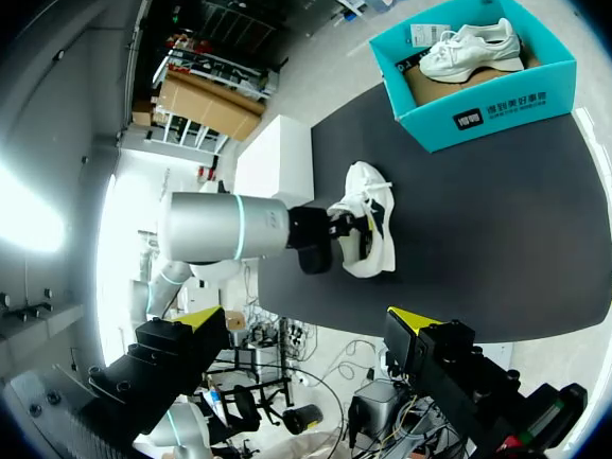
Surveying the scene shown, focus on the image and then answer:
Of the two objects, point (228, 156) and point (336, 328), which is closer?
point (336, 328)

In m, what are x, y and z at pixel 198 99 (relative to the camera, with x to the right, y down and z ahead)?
(-1.631, -1.990, 2.716)

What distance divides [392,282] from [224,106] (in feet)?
11.54

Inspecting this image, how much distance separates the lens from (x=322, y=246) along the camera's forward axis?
38.1 cm

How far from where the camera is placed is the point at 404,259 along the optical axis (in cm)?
46.4

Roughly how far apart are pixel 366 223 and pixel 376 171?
0.444 ft

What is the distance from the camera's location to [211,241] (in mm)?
276

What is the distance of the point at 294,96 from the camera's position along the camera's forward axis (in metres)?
2.57

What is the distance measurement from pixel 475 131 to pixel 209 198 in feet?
1.62

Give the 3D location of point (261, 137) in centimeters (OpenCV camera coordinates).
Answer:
(-17.4, -35.9, 81.1)

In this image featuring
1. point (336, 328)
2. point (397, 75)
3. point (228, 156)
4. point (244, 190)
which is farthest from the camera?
point (228, 156)

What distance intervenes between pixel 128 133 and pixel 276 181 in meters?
5.27

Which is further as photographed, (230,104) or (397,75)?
(230,104)

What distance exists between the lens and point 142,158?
12.590 feet

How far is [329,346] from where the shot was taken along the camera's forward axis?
1586 millimetres

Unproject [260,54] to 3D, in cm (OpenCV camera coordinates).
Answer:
(-108.0, -413.1, 403.0)

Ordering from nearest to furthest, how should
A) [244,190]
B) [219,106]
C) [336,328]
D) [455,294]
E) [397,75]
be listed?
[455,294] < [397,75] < [336,328] < [244,190] < [219,106]

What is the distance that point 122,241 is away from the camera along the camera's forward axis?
11.021ft

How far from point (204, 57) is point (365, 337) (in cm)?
397.8

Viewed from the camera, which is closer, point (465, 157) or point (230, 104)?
point (465, 157)

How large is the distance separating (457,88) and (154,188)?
510.6 centimetres

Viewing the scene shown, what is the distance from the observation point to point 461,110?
276 millimetres

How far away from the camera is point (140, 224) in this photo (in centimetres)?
365.8
